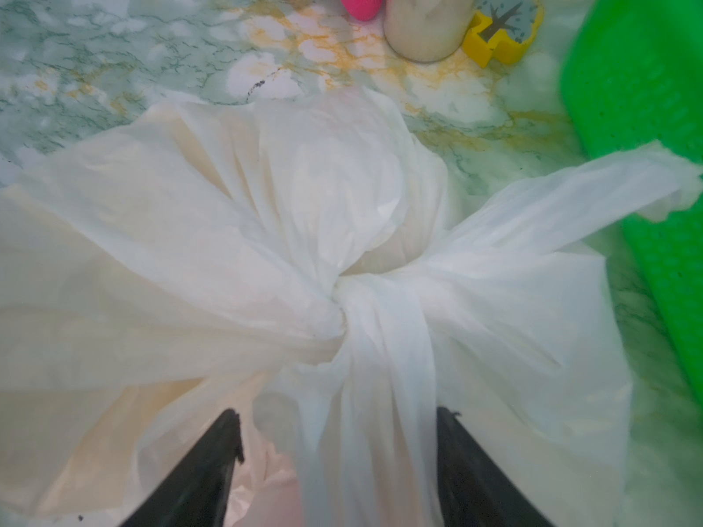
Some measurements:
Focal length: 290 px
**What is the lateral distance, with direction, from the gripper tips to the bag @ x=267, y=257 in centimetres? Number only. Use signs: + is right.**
-2.1

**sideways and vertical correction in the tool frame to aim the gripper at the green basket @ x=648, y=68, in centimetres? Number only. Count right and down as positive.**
[+15.9, -10.2]

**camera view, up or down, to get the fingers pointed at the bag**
up

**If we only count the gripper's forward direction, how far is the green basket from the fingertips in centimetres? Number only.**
10.8

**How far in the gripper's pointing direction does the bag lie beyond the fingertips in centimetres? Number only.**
2.7

